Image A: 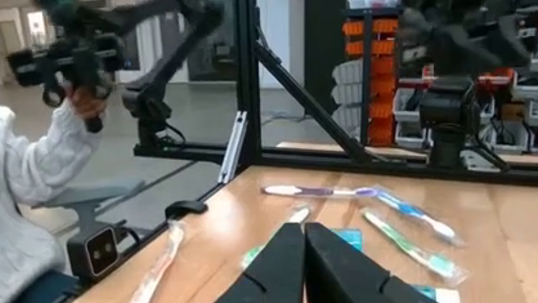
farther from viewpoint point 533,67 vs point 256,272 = point 533,67
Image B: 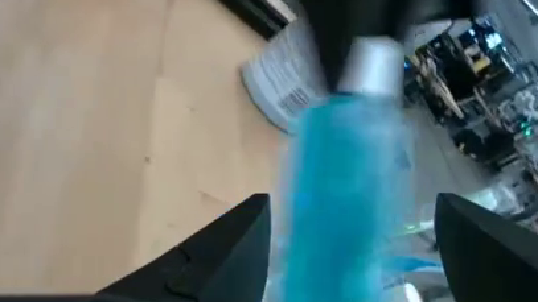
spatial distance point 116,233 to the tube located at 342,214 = 17.2 cm
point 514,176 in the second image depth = 451.2 cm
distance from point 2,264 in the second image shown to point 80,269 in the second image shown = 3.6 cm
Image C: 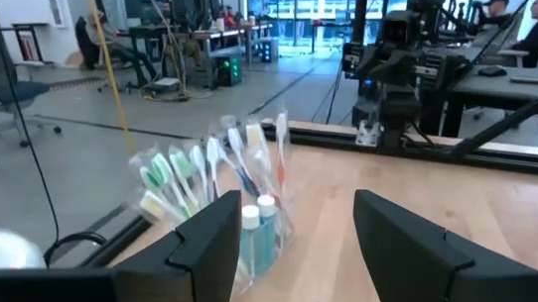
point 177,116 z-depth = 366.5 cm
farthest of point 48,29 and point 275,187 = point 48,29
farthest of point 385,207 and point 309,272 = point 309,272
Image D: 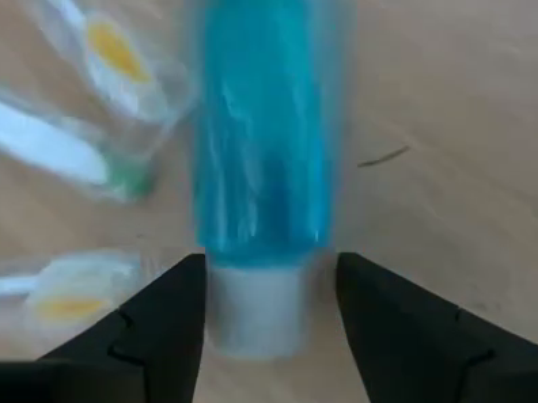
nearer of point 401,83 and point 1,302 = point 401,83
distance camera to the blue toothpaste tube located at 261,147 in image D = 10.0 cm
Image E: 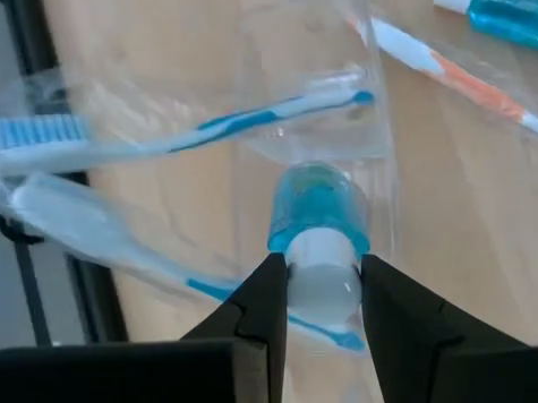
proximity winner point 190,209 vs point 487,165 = point 487,165
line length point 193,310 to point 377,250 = 13.1 cm
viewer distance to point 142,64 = 27.1 cm
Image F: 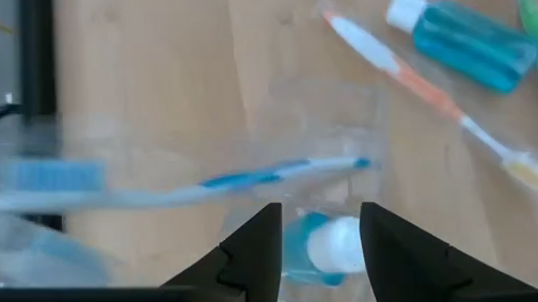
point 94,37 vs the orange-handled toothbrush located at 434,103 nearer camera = the orange-handled toothbrush located at 434,103
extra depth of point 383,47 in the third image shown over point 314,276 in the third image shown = 13.0 cm
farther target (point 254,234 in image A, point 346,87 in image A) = point 346,87 in image A
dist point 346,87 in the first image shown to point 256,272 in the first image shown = 309.0 cm
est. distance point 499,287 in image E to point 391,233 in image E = 6.4 cm
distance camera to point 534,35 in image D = 10.4 cm
